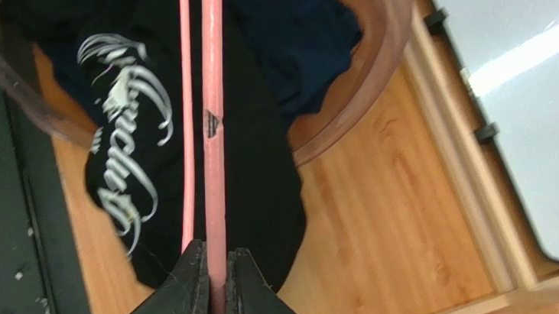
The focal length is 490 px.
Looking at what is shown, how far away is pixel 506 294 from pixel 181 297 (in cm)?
50.5

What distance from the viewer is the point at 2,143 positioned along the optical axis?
19.24 inches

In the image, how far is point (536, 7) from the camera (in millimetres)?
576

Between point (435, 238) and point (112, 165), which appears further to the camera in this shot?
point (435, 238)

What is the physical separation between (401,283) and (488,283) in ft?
0.32

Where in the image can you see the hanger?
(214, 64)

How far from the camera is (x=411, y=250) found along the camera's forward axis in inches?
21.23

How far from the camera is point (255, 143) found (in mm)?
388

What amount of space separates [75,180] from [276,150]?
23.4cm

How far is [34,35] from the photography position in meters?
0.47

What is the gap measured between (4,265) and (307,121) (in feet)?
1.09

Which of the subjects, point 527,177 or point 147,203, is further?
point 527,177

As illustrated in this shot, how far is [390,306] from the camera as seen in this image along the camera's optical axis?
20.22 inches

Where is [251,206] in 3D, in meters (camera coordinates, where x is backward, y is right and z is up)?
(-0.373, -0.022, -0.038)

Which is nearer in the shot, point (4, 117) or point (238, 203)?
point (238, 203)

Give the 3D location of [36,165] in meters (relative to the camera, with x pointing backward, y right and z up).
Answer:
(-0.494, -0.256, -0.008)

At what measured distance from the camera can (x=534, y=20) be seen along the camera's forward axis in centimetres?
57.5

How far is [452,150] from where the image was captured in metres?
0.57
